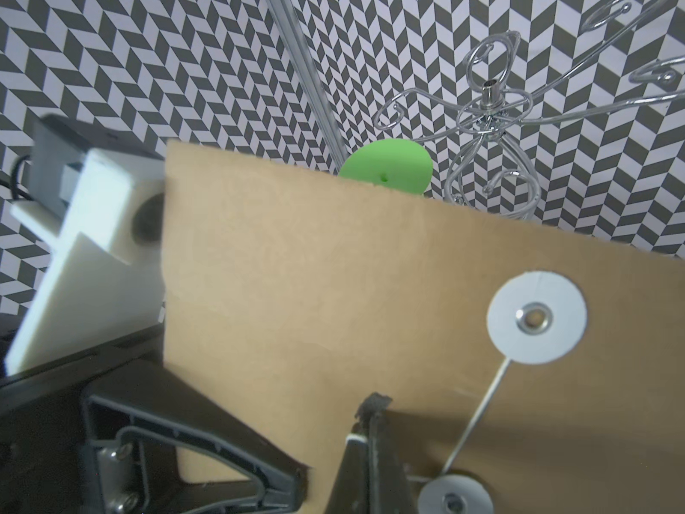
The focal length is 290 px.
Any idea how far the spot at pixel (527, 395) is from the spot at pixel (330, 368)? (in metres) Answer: 0.057 metres
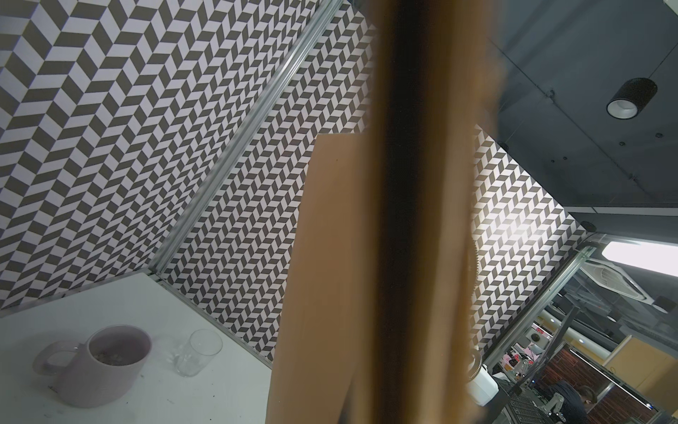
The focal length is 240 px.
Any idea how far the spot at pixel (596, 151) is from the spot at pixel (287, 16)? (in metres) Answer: 3.121 metres
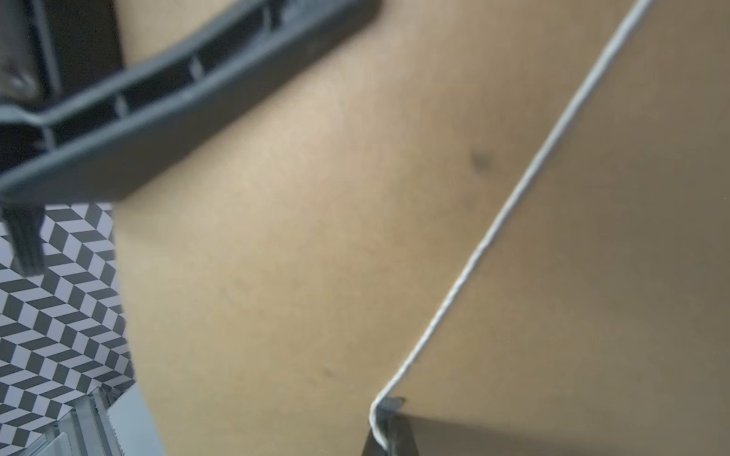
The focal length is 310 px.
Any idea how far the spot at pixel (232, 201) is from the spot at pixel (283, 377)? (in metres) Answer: 0.045 metres
